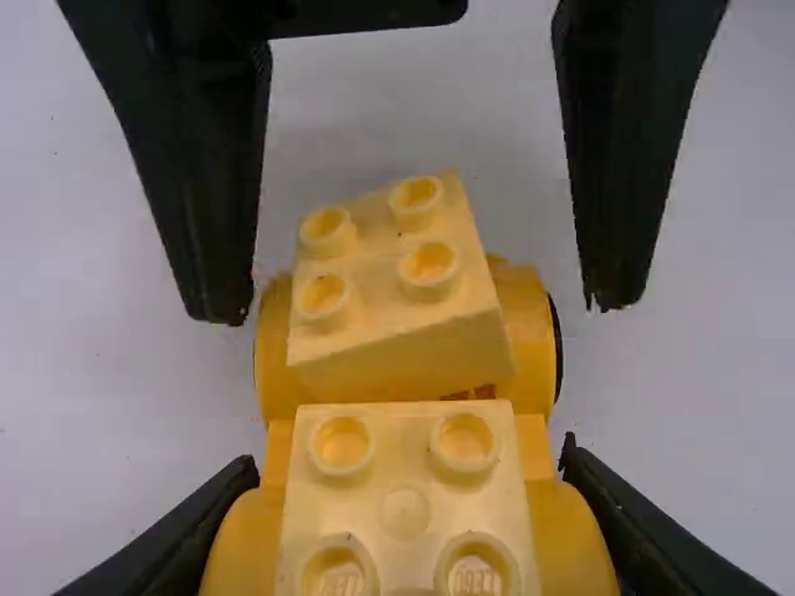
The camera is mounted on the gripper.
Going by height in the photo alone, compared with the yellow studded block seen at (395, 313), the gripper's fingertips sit lower.
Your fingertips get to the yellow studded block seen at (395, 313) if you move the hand 0.2 centimeters to the left, 4.0 centimeters up and 0.7 centimeters back.
